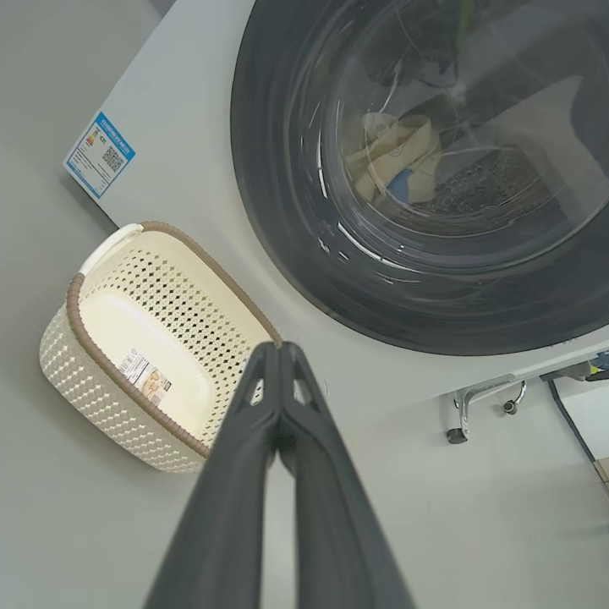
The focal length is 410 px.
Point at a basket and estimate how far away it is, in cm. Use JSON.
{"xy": [158, 328], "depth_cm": 59.2}
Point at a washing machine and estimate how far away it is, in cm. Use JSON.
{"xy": [492, 183], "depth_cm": 44.4}
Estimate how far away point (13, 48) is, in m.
0.64
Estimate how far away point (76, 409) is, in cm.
46.5
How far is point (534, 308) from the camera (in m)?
0.44
